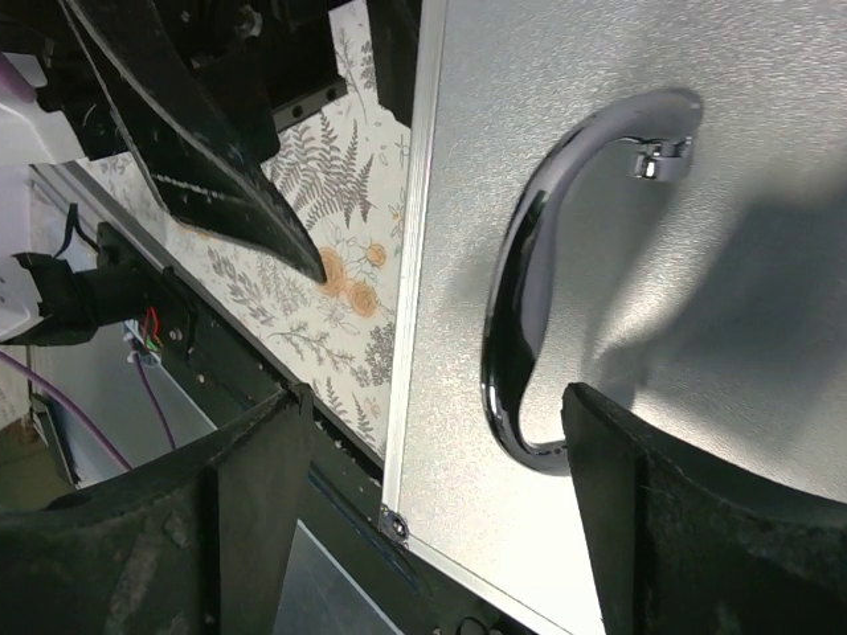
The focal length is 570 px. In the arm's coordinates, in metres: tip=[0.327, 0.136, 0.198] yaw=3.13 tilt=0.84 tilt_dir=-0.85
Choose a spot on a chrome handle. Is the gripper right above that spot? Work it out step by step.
Chrome handle: pixel (651, 119)
Spot straight below the gripper: (509, 356)
Error right in the picture ≈ 0.039 m
Error up in the picture ≈ 0.067 m
Picture right, in the arm's axes = (cos(yaw), sin(yaw)) = (cos(3.13), sin(3.13)) = (-1.000, 0.012)
Picture up, in the arm's axes = (-sin(yaw), cos(yaw)) = (-0.012, -1.000)
Move = error right × picture right + error up × picture up = 0.039 × (-1.000, 0.012) + 0.067 × (-0.012, -1.000) = (-0.040, -0.067) m
Target = tip + move = (0.327, 0.136) + (-0.040, -0.067) = (0.287, 0.069) m
Distance to move = √((-0.040)² + (-0.067)²) = 0.078 m
Lined up (within 0.02 m)? 0.078 ≥ 0.02, so no
